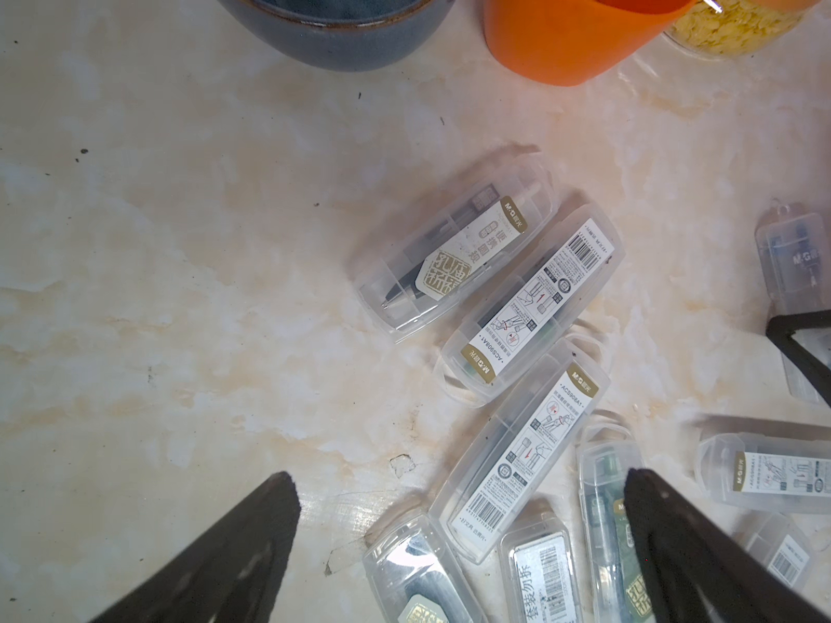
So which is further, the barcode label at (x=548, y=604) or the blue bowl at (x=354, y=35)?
The barcode label
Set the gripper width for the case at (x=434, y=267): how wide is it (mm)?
46 mm
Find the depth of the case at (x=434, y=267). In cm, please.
19.3 cm
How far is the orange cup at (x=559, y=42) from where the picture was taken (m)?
0.179 m
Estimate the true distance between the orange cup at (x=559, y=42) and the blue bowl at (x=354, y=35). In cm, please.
10.3 cm
